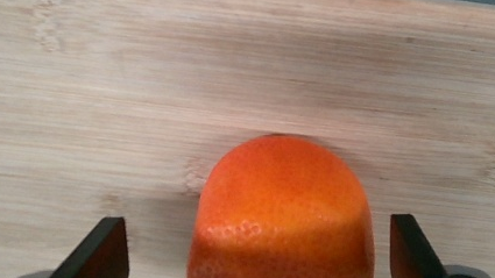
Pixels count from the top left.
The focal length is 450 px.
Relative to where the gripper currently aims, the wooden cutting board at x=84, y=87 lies 69 millimetres left and 56 millimetres up.
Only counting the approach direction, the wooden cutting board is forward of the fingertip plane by 15 millimetres.
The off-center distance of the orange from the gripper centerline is 8 millimetres right.
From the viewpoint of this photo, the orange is 133 millimetres away.
